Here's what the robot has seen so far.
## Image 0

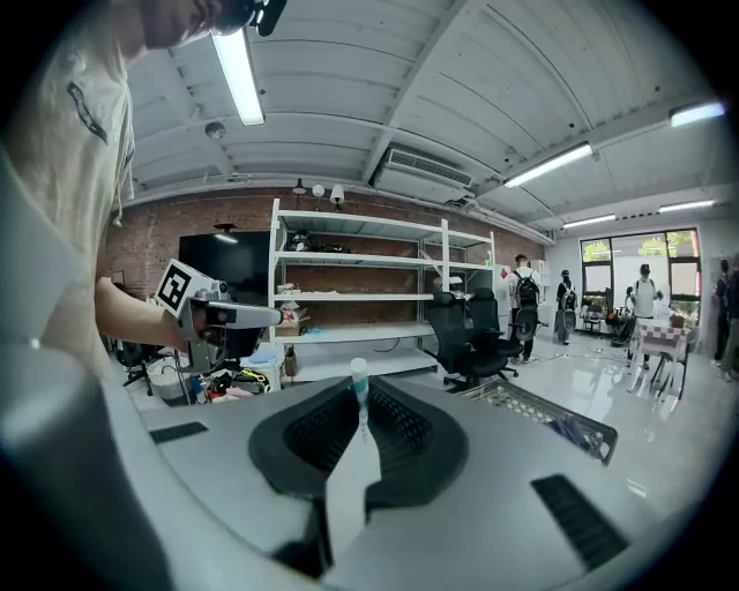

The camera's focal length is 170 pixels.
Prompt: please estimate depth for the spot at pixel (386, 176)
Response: 2.04 m

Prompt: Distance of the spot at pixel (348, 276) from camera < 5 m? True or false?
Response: True

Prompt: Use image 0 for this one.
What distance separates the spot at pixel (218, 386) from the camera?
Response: 1.12 m

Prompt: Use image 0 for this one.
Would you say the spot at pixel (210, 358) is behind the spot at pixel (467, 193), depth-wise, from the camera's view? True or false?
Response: False

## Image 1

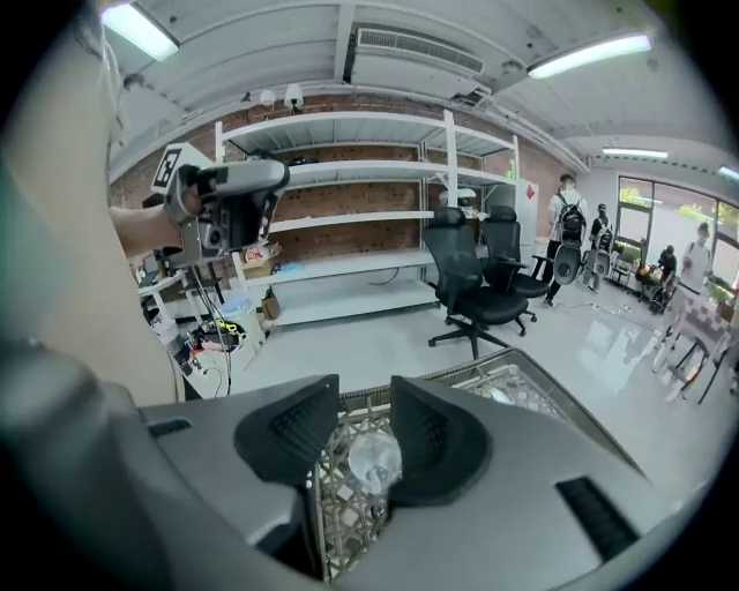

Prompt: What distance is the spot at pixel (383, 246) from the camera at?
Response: 2.15 m

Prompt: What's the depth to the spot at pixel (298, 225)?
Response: 1.34 m

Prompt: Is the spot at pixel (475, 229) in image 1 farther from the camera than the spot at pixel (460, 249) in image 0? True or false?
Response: False

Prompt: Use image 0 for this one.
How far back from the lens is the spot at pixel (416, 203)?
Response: 2.70 m

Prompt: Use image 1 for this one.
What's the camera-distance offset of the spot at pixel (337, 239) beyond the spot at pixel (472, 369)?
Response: 1.63 m

